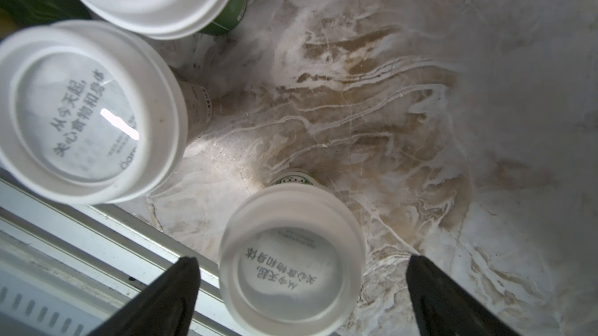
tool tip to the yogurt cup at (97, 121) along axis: 2.6 cm
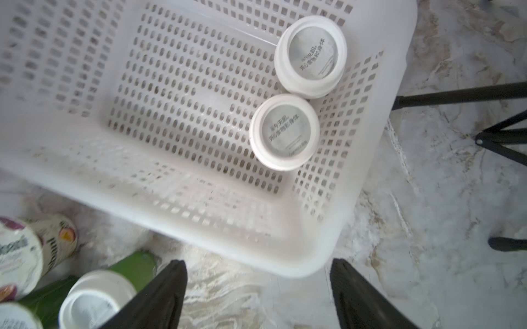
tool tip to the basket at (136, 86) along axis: 20.7 cm
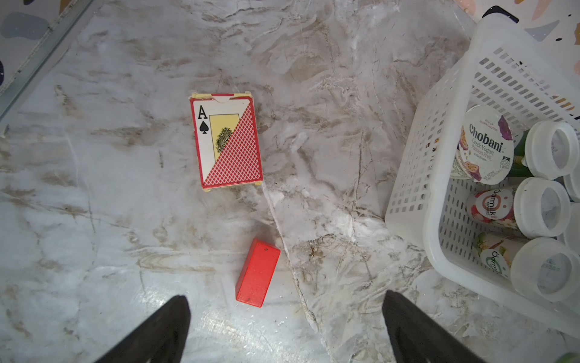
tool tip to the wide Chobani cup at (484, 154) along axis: 17.3 cm
